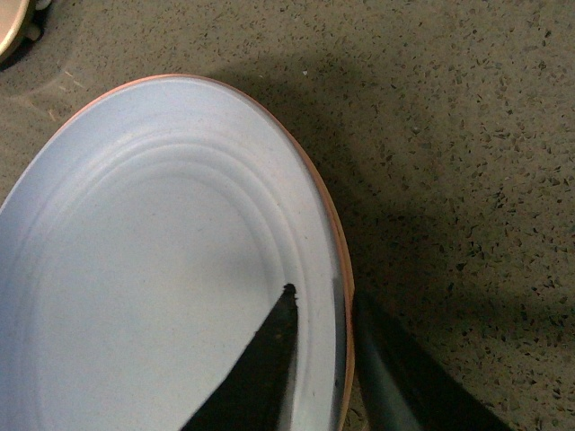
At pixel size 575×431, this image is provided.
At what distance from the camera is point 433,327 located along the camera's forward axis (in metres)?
0.130

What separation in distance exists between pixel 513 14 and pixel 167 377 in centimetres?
20.5

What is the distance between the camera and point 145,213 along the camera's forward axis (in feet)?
0.600

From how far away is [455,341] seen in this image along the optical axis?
4.96 inches

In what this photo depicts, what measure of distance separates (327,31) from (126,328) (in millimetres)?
175

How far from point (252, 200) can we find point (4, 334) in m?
0.168

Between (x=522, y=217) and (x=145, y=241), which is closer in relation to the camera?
(x=522, y=217)

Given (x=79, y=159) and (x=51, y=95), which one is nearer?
(x=79, y=159)

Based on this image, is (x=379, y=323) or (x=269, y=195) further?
(x=269, y=195)

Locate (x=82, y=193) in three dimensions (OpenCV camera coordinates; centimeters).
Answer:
(-11.7, -1.5, 20.3)

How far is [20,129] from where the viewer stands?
0.290 metres

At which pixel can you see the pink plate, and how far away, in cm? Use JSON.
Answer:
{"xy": [334, 224], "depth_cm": 11.2}

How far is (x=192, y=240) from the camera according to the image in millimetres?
166

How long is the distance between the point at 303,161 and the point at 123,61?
0.191 metres

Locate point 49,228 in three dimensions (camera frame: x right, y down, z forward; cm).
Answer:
(-13.9, 0.5, 20.7)

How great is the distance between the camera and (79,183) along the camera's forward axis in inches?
7.95

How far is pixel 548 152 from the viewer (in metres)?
0.123

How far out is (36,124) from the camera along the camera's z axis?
0.920 feet
